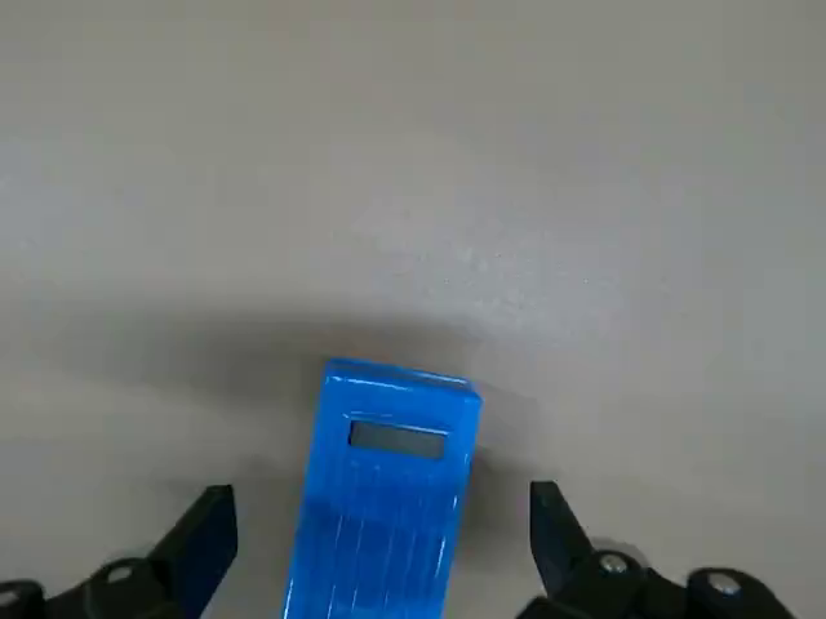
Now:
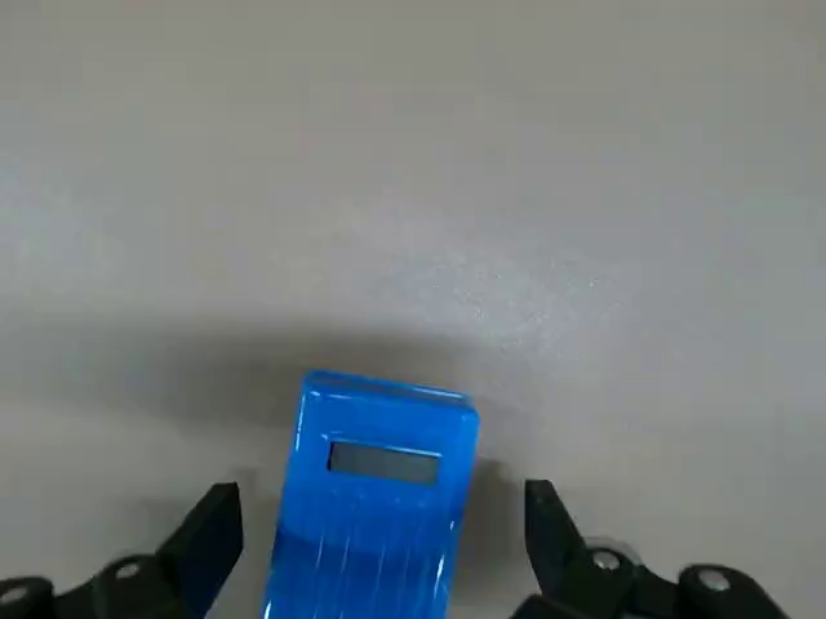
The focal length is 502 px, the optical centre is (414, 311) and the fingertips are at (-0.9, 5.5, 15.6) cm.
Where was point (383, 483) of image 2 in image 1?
[396, 458]
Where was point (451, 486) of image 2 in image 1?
[455, 463]
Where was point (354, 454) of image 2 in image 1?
[372, 431]
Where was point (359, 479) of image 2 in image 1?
[375, 453]
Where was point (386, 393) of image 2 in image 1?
[399, 379]
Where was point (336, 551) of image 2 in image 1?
[354, 520]
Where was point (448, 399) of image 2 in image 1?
[453, 384]
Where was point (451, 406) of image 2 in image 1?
[456, 391]
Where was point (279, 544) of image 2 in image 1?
[304, 515]
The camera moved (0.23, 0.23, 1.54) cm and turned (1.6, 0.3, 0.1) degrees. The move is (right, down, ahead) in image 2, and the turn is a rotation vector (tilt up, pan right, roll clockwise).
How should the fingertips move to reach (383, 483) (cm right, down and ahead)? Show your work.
Same point in image 1: (396, 458)
Lens distortion: small
With the camera's turn undone = (396, 458) rotated by (-1.6, -0.3, -0.1) degrees = (393, 473)
Parallax in x = 393 - 383 = 10 px
Pixels from centre = 393 - 414 = -21 px
Depth = (focal length * move right - pixels from centre * move ahead) / parallax = (502 * 0.23 - (-21) * 1.54) / 10 = (115.46 - (-32.34)) / 10 = 147.8 / 10 = 14.8 cm
Right of the camera = (x - centre x) * depth / focal length = (383 - 414) * 14.8 / 502 = -0.9 cm
Down from the camera = (y - centre y) * depth / focal length = (483 - 311) * 14.8 / 502 = 5.1 cm
Offset = (right, down, depth) - fingertips = (-0.9, 5.1, 14.8) - (-0.9, 5.5, 15.6) = (0.0, -0.4, -0.8) cm
If I closed now, would that point be between the fingertips? yes
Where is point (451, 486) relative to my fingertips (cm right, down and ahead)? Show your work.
Same point in image 1: (455, 463)
Lens distortion: small
With the camera's turn undone = (455, 463) rotated by (-1.6, -0.3, -0.1) degrees = (453, 478)
Parallax in y = 478 - 486 = -8 px, too small to triangulate
Depth by eye: about 14.0 cm
Right of the camera = (x - centre x) * depth / focal length = (451 - 414) * 14.0 / 502 = 1.0 cm
Down from the camera = (y - centre y) * depth / focal length = (486 - 311) * 14.0 / 502 = 4.9 cm
Offset = (right, down, depth) - fingertips = (1.0, 4.9, 14.0) - (-0.9, 5.5, 15.6) = (1.9, -0.6, -1.6) cm
If I closed now, would that point be between the fingertips? yes
